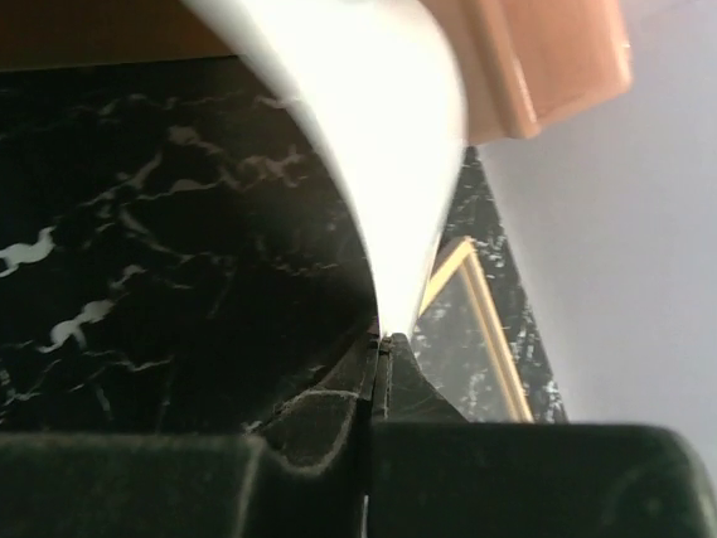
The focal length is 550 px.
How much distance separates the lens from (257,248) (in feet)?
1.088

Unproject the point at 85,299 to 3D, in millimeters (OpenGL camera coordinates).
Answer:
(-112, -13, -236)

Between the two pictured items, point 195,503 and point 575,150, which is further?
point 575,150

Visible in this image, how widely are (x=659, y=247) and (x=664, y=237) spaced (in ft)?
0.053

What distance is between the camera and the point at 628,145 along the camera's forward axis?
2.264ft

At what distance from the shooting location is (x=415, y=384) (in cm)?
10.0

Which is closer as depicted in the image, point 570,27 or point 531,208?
point 570,27

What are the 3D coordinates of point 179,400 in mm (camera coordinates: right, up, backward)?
(-83, -61, -262)

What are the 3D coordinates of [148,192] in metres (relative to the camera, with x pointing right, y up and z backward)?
(-0.101, 0.037, -0.275)

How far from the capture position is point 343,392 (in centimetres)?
9.7

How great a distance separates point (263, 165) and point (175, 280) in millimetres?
109

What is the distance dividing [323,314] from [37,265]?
0.182 metres

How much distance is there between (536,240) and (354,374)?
73.3 centimetres

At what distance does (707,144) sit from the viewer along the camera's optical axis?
65.1 centimetres

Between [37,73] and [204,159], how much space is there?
8.9cm

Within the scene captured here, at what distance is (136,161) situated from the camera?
0.896 ft

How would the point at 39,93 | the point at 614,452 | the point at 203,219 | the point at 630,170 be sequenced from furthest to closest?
1. the point at 630,170
2. the point at 203,219
3. the point at 39,93
4. the point at 614,452

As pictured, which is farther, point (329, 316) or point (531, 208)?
point (531, 208)

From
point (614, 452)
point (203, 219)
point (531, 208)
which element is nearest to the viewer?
point (614, 452)

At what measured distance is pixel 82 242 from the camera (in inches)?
9.46

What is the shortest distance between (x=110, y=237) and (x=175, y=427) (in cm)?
9.1

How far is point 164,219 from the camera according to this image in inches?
11.00

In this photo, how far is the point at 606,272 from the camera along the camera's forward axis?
764 mm
